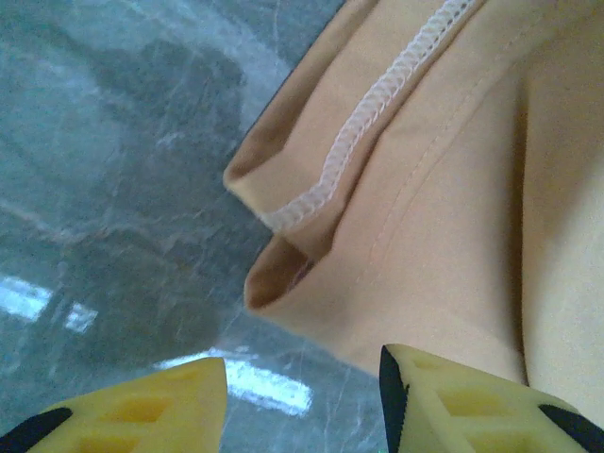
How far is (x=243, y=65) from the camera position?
8.3cm

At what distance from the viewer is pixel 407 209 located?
0.352 feet

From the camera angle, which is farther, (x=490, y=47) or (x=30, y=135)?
(x=490, y=47)

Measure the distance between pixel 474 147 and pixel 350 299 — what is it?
58 millimetres

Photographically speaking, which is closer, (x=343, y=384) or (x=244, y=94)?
(x=244, y=94)

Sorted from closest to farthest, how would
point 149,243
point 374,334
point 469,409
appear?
point 469,409, point 149,243, point 374,334

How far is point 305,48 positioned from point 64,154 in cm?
5.8

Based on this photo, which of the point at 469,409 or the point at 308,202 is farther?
the point at 308,202

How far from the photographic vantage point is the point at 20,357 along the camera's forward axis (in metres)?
0.088

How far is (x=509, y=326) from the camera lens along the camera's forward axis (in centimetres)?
13.1

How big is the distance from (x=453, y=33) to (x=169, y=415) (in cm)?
10.8

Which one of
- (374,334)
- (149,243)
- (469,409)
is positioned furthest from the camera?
(374,334)

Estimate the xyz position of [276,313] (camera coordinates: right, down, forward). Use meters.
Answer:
(-0.006, 0.024, 0.105)

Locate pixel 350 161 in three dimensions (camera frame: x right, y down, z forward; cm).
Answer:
(1.4, -1.7, 9.7)

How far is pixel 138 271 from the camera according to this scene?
0.297 feet

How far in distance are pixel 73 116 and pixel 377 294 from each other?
91 mm

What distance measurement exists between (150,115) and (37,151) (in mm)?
24

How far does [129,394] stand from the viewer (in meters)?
0.067

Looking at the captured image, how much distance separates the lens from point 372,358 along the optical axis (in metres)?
0.119

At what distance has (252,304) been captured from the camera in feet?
0.335

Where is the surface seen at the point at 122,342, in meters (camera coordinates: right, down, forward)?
(-0.045, 0.029, 0.095)

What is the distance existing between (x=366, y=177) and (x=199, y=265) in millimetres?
50

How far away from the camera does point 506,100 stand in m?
0.106
